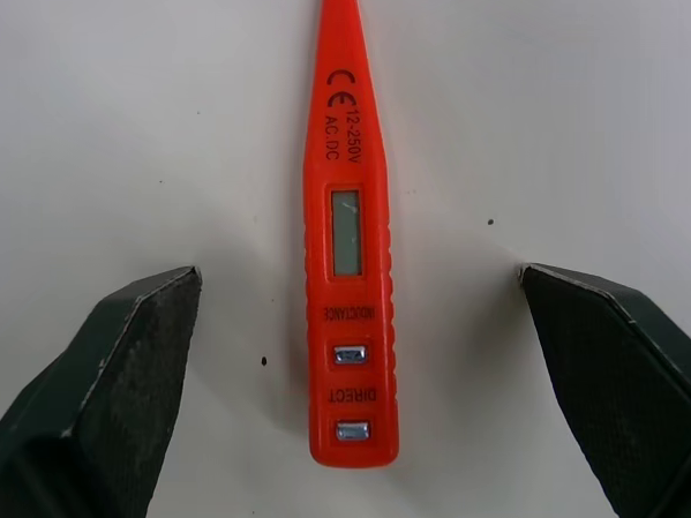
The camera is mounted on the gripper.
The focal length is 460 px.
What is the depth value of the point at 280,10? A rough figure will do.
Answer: It's 10 centimetres away.
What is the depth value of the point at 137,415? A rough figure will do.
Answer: It's 7 centimetres away.
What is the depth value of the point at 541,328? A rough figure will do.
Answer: It's 9 centimetres away.
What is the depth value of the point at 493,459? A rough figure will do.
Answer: It's 9 centimetres away.
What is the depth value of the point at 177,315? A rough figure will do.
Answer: It's 9 centimetres away.
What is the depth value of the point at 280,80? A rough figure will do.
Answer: It's 10 centimetres away.
